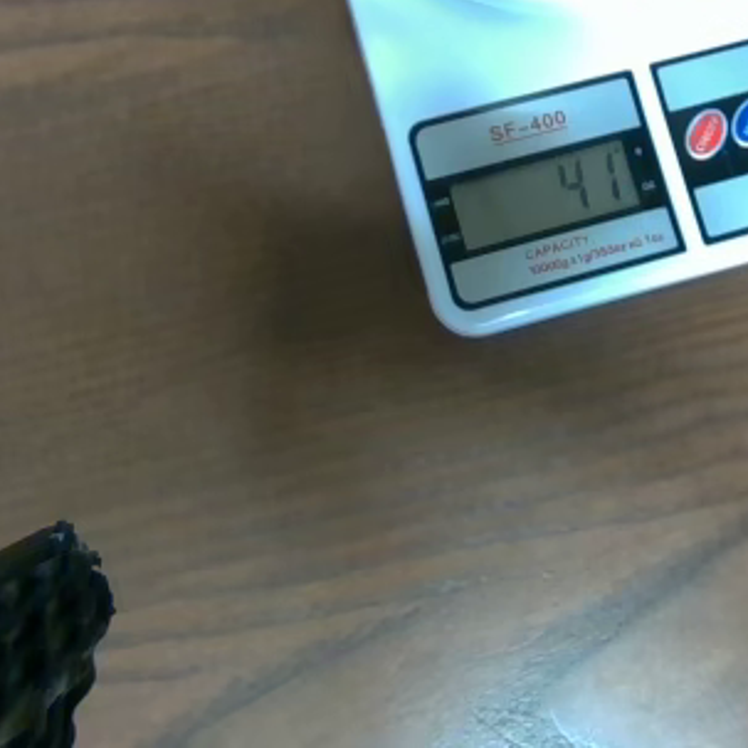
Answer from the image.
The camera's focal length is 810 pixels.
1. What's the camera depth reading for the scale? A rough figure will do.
roughly 9in
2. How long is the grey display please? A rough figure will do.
roughly 2in
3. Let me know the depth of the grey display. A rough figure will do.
roughly 9in
